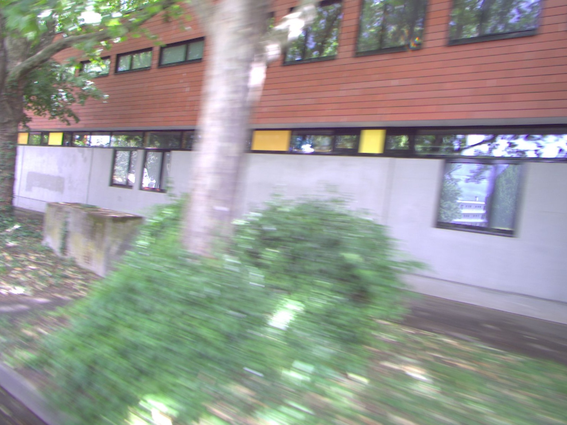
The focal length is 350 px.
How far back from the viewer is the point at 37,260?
610 centimetres

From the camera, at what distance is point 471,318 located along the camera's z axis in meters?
6.44

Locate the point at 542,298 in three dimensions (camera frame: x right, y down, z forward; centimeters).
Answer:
(517, 165, 706)

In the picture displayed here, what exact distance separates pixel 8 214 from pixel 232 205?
6.83m

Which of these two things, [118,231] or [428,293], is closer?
[118,231]

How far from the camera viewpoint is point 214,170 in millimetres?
3288

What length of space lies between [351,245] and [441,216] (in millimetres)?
5592

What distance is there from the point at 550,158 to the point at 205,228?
860 centimetres

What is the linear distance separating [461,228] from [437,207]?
2.24ft

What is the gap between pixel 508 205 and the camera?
24.9 feet

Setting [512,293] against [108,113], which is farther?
[108,113]

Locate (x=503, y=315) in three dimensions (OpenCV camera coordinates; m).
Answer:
(4.37, 1.97, 7.00)

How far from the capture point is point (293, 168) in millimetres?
10098

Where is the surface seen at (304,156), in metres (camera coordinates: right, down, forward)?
(0.58, -1.53, 9.95)

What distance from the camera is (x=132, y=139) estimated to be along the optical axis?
17.7m

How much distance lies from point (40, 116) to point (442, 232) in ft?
50.2

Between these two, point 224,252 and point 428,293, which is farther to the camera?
point 428,293

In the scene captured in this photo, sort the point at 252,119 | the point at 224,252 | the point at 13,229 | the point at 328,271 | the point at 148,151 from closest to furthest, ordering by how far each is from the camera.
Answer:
the point at 224,252 < the point at 252,119 < the point at 328,271 < the point at 13,229 < the point at 148,151

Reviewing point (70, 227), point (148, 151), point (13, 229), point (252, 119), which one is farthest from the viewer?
point (148, 151)

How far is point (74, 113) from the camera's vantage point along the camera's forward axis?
12429 mm

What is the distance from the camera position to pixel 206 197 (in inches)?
128

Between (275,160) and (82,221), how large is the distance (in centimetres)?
574

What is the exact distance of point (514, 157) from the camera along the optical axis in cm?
751
